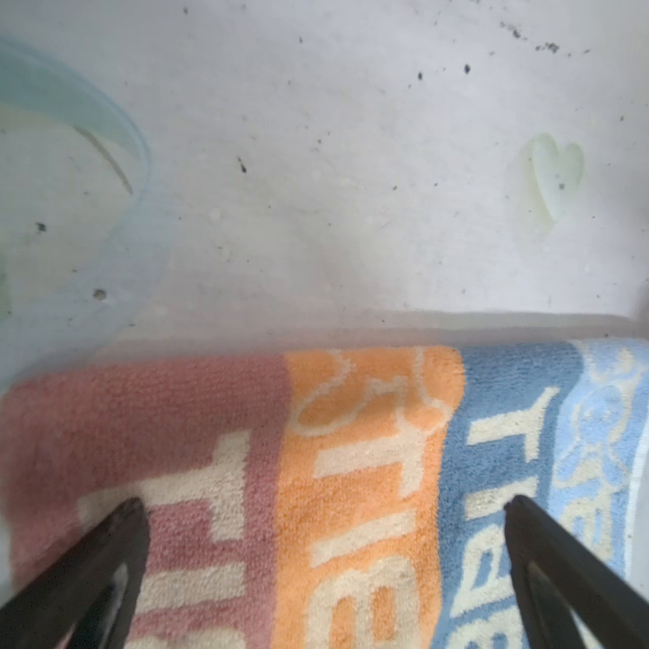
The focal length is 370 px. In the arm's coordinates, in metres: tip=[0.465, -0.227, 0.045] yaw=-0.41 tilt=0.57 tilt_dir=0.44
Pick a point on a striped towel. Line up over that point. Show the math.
Striped towel: at (357, 449)
Going straight down, the gripper lands at: (297, 482)
Gap right in the image ~ 0.021 m
Gap up in the image ~ 0.007 m
Image right, in the arm's axes = (cos(yaw), sin(yaw)) = (cos(-0.41), sin(-0.41)) = (0.917, -0.399)
Image up, in the arm's axes = (-sin(yaw), cos(yaw)) = (0.399, 0.917)
Move = gap right * image right + gap up * image up = 0.021 * (0.917, -0.399) + 0.007 * (0.399, 0.917) = (0.022, -0.002) m
New position = tip + move = (0.465, -0.227) + (0.022, -0.002) = (0.487, -0.229) m
Distance to move = sqrt(0.022**2 + (-0.002)**2) = 0.022 m
Lined up already (within 0.02 m)? 0.022 >= 0.02, so no
